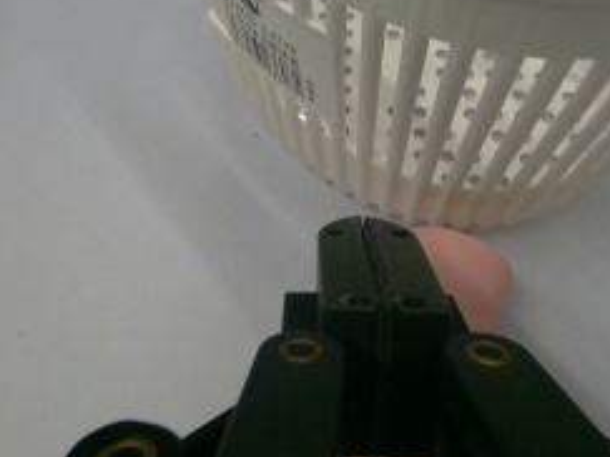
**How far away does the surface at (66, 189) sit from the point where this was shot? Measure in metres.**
About 0.181 metres from the camera.

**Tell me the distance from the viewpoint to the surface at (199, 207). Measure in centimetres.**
17.6 centimetres from the camera.

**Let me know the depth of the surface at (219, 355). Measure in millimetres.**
Close to 156 millimetres.

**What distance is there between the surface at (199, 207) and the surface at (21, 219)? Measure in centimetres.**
Around 5.9 centimetres, point to point.

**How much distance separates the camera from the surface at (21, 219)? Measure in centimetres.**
17.8 centimetres from the camera.

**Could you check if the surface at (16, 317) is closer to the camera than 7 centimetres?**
no

